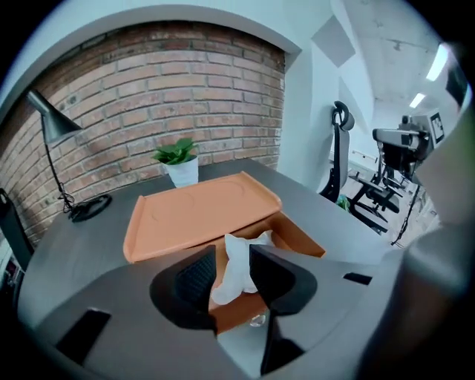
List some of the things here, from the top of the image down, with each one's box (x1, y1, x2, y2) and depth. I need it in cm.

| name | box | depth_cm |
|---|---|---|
| potted green plant | [153, 138, 198, 188] | 30.4 |
| orange box lid | [123, 171, 281, 263] | 15.3 |
| orange storage box | [123, 172, 325, 333] | 16.9 |

